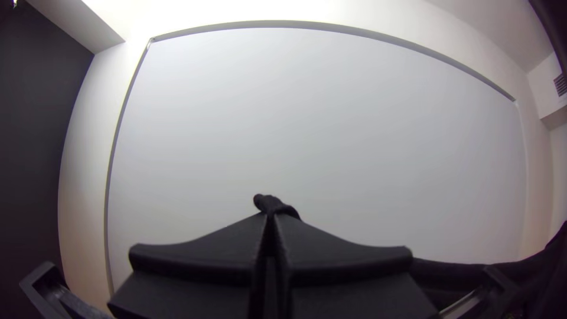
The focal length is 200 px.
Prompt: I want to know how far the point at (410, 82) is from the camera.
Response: Approximately 50.5 cm

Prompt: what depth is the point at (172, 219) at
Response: Approximately 52.2 cm

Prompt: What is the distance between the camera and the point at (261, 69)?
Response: Approximately 56.0 cm

